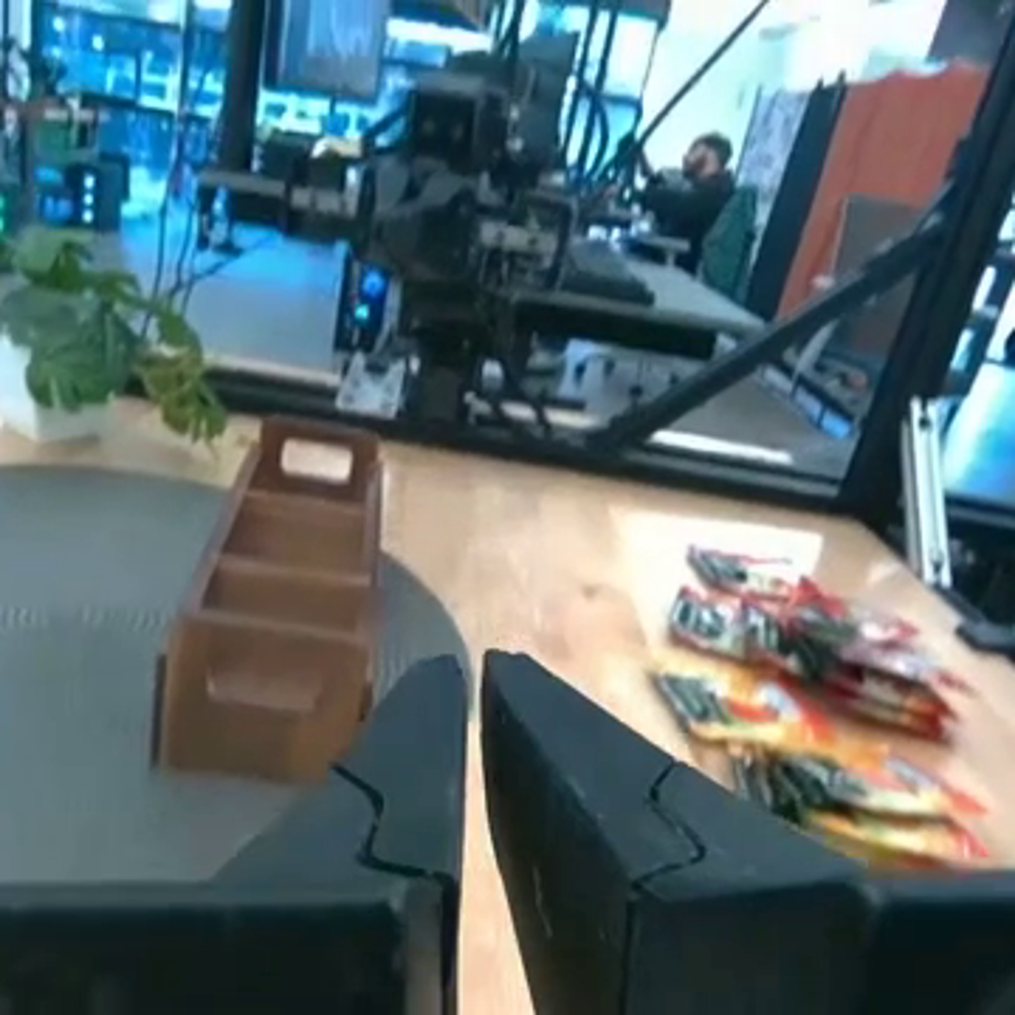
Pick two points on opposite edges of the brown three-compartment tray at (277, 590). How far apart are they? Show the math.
Physical size: about 7.1 cm
Edge pixels: (193, 589), (375, 610)
Size in pixels = sqrt((375 - 193)^2 + (610 - 589)^2) = 183 px
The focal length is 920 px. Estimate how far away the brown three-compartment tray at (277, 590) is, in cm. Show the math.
Depth = focal length * physical size / size in pixels = 920 * 7.1 / 183 = 35.7 cm
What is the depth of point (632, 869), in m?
0.060
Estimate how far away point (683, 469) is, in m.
0.773
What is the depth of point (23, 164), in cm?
379.8
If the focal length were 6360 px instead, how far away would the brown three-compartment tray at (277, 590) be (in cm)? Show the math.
Depth = focal length * physical size / size in pixels = 6360 * 7.1 / 183 = 246.8 cm
